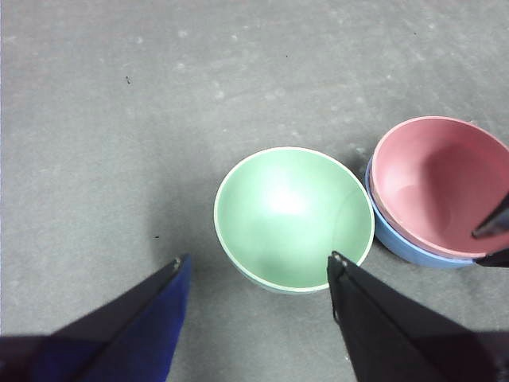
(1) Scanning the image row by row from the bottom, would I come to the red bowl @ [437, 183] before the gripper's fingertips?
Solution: no
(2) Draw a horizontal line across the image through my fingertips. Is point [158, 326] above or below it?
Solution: below
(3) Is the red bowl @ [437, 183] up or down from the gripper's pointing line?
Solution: down
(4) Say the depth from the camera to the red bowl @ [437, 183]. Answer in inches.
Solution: 16.7 inches
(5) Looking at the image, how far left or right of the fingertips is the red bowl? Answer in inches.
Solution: 8.1 inches to the right
